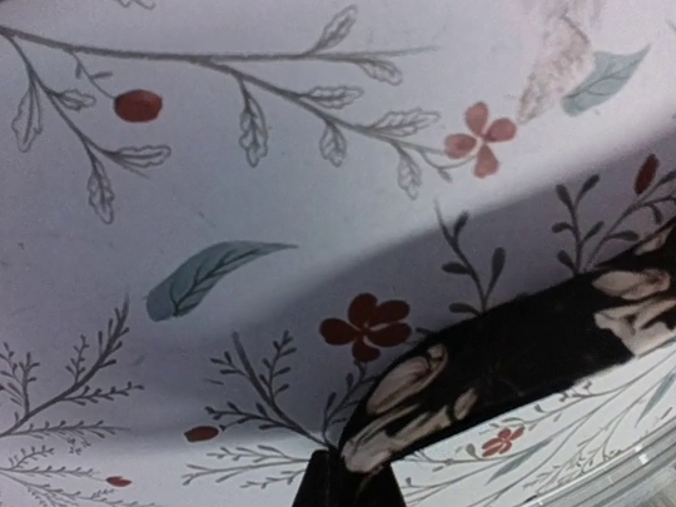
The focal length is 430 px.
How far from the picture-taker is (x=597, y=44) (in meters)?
0.072

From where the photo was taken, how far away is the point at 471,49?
0.224 feet

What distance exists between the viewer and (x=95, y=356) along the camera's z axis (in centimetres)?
8.1

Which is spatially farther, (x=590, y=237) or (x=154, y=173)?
(x=590, y=237)

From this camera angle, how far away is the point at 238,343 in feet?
0.285

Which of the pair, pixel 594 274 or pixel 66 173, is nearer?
pixel 66 173

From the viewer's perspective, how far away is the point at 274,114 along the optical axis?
67 mm

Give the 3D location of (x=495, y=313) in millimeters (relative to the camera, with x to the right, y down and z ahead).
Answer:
(37, 14, 97)

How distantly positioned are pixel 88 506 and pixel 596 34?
7.46 inches

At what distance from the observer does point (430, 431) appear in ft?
0.255

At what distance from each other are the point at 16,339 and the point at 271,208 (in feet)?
0.215

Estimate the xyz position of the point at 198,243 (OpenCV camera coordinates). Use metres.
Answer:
(-0.025, -0.002, 0.075)

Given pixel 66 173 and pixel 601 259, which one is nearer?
pixel 66 173

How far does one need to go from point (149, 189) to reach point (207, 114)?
0.017 meters

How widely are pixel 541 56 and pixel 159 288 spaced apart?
0.286ft

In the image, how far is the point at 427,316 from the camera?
9.4cm

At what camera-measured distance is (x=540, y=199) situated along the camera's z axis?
0.283ft

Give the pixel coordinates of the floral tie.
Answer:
(540, 338)
